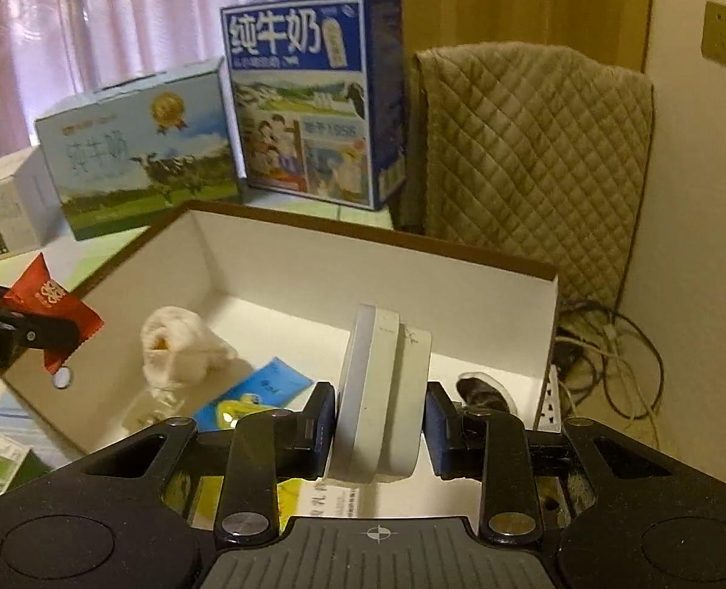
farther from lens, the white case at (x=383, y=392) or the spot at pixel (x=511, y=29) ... the spot at pixel (x=511, y=29)
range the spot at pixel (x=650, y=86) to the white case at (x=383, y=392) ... 772 mm
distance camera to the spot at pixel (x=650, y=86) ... 599 mm
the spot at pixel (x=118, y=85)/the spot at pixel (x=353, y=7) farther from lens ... the spot at pixel (x=118, y=85)
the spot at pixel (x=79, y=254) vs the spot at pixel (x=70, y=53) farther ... the spot at pixel (x=70, y=53)
